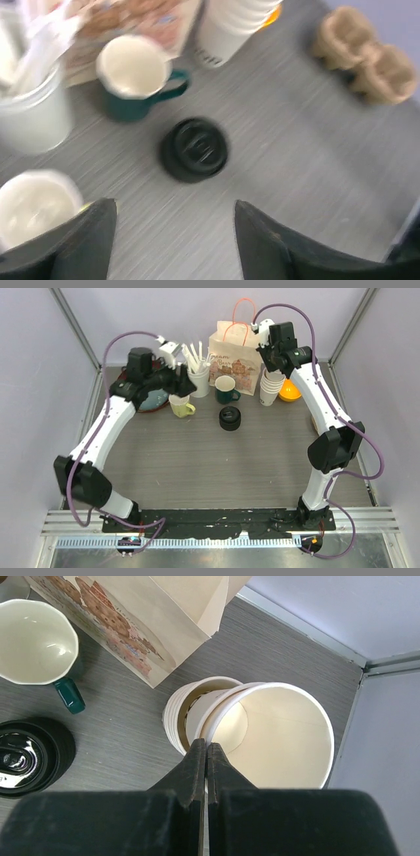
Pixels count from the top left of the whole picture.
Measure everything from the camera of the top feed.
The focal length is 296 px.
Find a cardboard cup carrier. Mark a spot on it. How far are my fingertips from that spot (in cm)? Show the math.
Where the fingertips would meet: at (173, 203), depth ≈ 14.9 cm
Cardboard cup carrier: at (364, 53), depth ≈ 54.0 cm
Ahead = object depth − fingertip depth = 54.0 − 14.9 = 39.1 cm
Right of the fingertips ≈ 34.4 cm
Down from the fingertips ≈ -22.9 cm
Straight-line distance = √(ahead² + right² + down²) = √(39.1² + 34.4² + (-22.9)²) = 56.9 cm
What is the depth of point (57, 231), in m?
0.098
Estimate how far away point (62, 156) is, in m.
0.409
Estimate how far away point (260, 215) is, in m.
0.116
